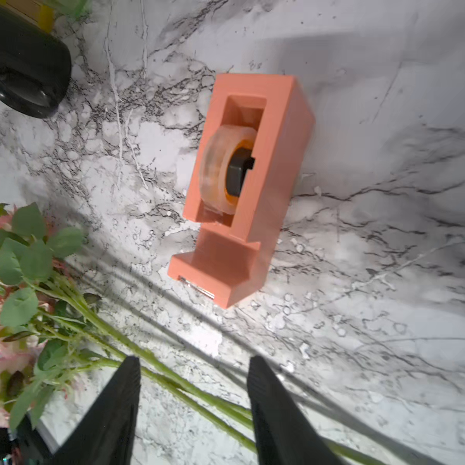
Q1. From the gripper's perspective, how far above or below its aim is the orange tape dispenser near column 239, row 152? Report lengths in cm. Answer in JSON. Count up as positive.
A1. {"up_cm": 5.9}

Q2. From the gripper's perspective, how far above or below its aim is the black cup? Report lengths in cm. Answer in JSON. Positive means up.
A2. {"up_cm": 11.7}

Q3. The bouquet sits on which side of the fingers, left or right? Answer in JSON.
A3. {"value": "left"}

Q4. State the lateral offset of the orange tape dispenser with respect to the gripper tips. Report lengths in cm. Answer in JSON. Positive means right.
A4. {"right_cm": 2.2}

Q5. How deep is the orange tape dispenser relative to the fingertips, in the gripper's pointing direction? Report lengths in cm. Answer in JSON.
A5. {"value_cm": 7.8}

